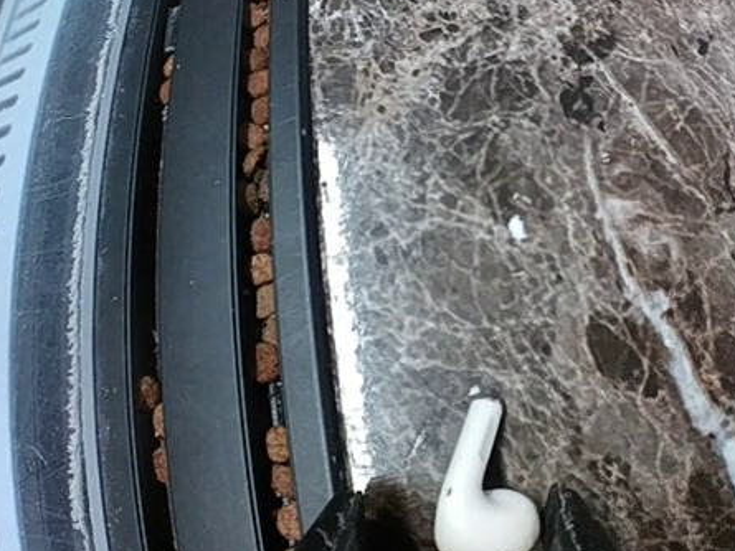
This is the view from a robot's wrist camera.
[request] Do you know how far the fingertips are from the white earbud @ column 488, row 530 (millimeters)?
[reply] 7
